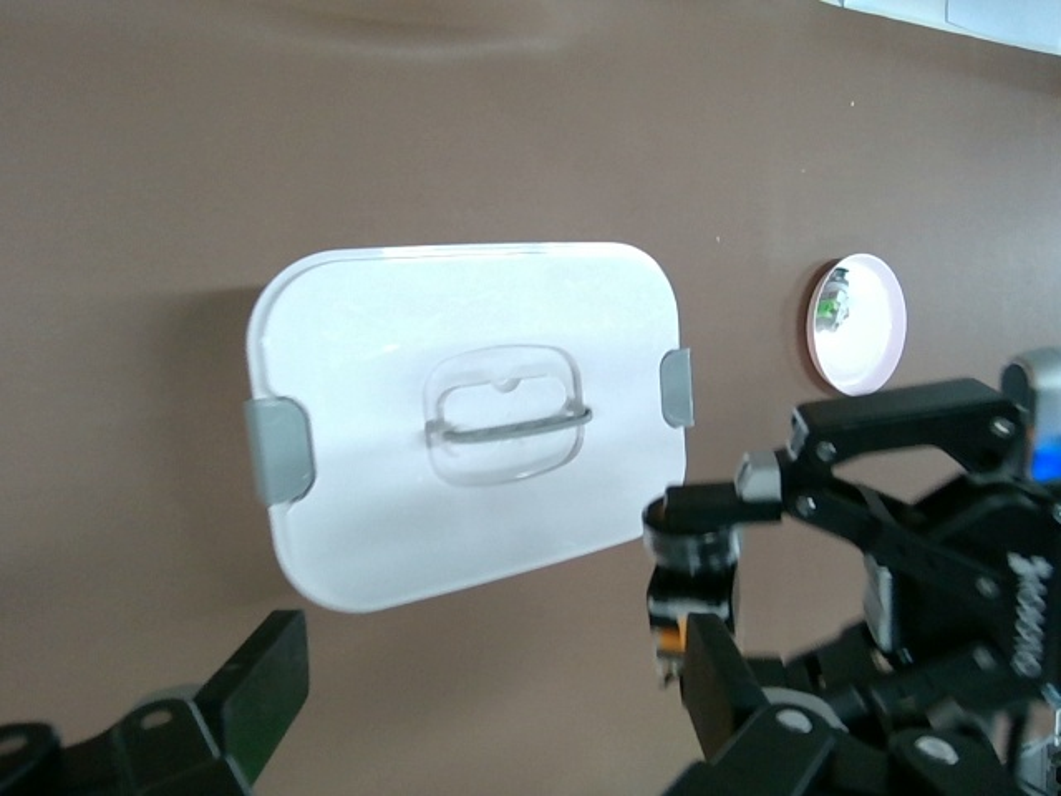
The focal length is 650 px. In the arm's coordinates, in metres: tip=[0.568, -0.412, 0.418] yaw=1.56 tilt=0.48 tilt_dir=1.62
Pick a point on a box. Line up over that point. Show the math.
Box: at (382, 498)
Spot straight below the gripper: (320, 485)
Error right in the picture: about 0.039 m
Error up in the picture: about -0.012 m
Picture right, in the arm's axes = (cos(yaw), sin(yaw)) = (cos(1.56), sin(1.56)) = (0.011, 1.000)
Picture up, in the arm's axes = (-sin(yaw), cos(yaw)) = (-1.000, 0.011)
Move = error right * picture right + error up * picture up = 0.039 * (0.011, 1.000) + (-0.012) * (-1.000, 0.011) = (0.012, 0.039) m
Goal = tip + move = (0.568, -0.412) + (0.012, 0.039) = (0.580, -0.373) m
Length of the move = sqrt(0.012^2 + 0.039^2) = 0.041 m
Already lined up (within 0.02 m)? 0.041 >= 0.02, so no
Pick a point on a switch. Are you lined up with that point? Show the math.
Switch: at (685, 582)
Spot straight below the gripper: (320, 485)
Error right in the picture: about 0.079 m
Error up in the picture: about -0.002 m
Picture right, in the arm's axes = (cos(yaw), sin(yaw)) = (cos(1.56), sin(1.56)) = (0.011, 1.000)
Picture up, in the arm's axes = (-sin(yaw), cos(yaw)) = (-1.000, 0.011)
Move = error right * picture right + error up * picture up = 0.079 * (0.011, 1.000) + (-0.002) * (-1.000, 0.011) = (0.003, 0.079) m
Goal = tip + move = (0.568, -0.412) + (0.003, 0.079) = (0.571, -0.333) m
Length of the move = sqrt(0.003^2 + 0.079^2) = 0.079 m
Lined up (within 0.02 m)? 0.079 >= 0.02, so no
